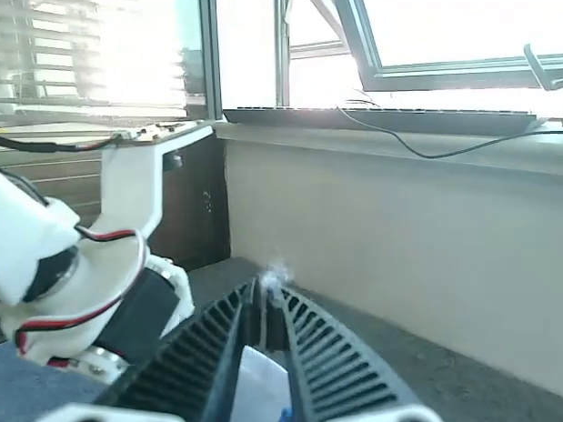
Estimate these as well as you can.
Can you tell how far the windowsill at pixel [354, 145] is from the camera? 516 mm
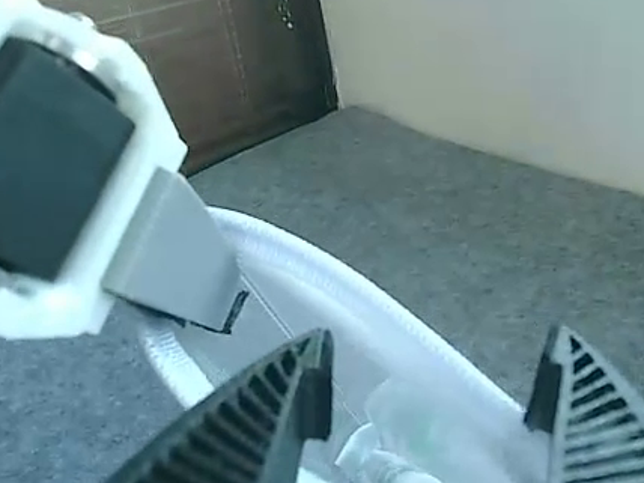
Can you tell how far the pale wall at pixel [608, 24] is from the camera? 463 mm
